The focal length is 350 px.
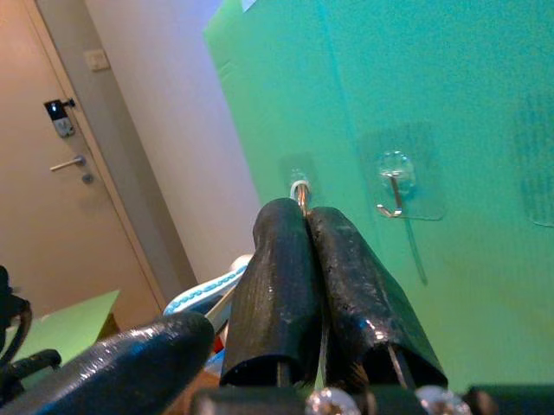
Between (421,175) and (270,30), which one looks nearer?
(421,175)

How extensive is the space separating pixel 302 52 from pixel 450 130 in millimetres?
110

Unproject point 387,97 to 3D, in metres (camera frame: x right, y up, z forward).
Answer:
(0.056, 0.054, 0.177)

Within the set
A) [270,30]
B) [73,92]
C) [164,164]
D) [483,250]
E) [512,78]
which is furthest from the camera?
[73,92]

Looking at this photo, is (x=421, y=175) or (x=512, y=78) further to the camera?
(x=421, y=175)

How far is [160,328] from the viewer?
0.086 meters

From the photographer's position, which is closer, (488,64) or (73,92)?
(488,64)

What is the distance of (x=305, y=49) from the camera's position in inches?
8.58

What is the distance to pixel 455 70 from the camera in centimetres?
14.5

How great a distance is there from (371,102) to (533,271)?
0.108 metres

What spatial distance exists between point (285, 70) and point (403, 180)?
0.383 feet

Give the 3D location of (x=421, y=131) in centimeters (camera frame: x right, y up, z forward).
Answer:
(6.9, 3.4, 16.8)

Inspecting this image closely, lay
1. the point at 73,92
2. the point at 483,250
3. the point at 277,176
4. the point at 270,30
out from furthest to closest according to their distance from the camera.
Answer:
the point at 73,92 > the point at 277,176 > the point at 270,30 > the point at 483,250

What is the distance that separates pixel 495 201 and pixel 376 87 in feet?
0.260

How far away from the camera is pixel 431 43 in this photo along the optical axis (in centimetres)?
14.9

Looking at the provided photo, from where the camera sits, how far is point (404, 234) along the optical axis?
0.200 meters

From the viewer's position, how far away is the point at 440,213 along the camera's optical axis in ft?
0.573

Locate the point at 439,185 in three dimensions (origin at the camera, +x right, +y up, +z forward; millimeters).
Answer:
(79, 9, 170)

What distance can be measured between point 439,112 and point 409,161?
0.100ft

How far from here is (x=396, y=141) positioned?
182 mm

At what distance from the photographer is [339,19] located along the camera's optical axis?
0.611 ft

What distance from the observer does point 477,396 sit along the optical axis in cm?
5.4

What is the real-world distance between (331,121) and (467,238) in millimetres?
105
